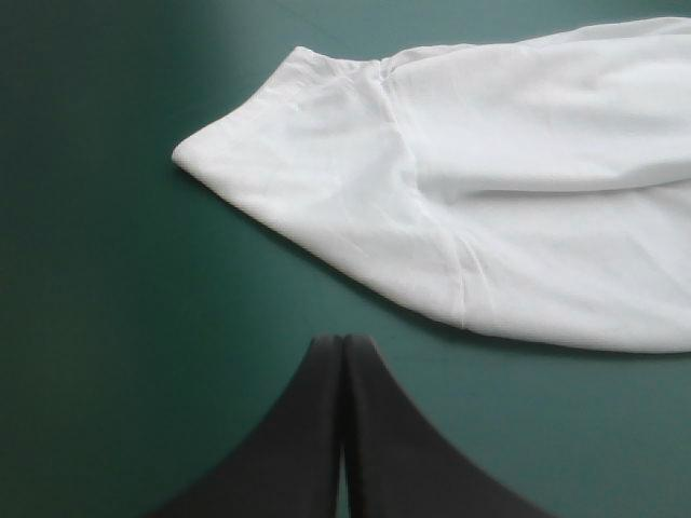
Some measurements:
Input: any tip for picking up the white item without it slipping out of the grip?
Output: pinch a raised fold
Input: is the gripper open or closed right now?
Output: closed, tips together
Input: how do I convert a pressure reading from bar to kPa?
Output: Multiply the bar value by 100 to get kPa.
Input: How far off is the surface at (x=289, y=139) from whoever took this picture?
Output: 31.8 cm
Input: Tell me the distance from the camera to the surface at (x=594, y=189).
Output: 30.2 cm
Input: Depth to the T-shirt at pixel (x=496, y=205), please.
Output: 29.4 cm
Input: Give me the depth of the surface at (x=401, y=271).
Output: 26.1 cm
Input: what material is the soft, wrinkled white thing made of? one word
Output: fabric
